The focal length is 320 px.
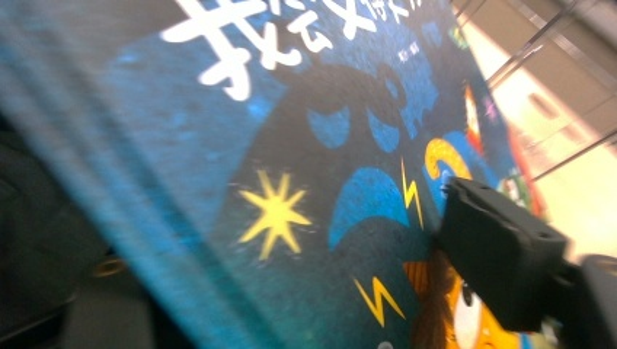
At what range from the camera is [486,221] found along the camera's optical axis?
0.074 meters

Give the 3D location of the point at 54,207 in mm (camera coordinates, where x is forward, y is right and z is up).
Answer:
(192, -155, -19)

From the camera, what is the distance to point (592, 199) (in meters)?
0.328

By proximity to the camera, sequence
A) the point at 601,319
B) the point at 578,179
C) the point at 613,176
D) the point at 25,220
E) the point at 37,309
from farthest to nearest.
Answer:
the point at 613,176, the point at 578,179, the point at 25,220, the point at 37,309, the point at 601,319

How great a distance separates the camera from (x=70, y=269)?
0.568ft

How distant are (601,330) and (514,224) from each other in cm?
2.2

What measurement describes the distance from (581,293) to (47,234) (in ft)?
0.771

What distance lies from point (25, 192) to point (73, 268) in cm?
5.9

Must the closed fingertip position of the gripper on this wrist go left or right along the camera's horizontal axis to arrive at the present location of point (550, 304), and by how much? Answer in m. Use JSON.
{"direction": "right", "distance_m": 0.041}

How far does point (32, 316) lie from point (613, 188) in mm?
546

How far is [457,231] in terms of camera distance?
85 millimetres

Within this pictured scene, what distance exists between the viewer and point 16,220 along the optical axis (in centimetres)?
17.7

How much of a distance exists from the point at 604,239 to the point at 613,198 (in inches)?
3.99

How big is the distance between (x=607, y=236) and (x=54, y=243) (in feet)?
1.456

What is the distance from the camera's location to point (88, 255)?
180 millimetres

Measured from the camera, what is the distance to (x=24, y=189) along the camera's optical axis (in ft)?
0.621

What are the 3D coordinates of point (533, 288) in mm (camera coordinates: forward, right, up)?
(65, 47, -23)

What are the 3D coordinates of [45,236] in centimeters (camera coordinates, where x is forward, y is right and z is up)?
(17.9, -15.0, -3.5)

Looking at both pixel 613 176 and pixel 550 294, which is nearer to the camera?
pixel 550 294

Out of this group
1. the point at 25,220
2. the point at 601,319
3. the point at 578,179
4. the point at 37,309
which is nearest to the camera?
the point at 601,319

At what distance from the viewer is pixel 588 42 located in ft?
4.040

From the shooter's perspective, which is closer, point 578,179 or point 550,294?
point 550,294

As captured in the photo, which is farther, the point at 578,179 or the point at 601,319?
the point at 578,179

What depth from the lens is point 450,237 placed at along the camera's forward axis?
0.292ft

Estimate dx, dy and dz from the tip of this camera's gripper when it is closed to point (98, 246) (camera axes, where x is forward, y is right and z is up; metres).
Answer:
(0.073, -0.132, -0.034)

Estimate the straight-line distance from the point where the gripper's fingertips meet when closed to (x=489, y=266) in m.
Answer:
0.053

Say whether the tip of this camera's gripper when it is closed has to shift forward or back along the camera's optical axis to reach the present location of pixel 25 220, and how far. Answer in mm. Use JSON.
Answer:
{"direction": "forward", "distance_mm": 67}
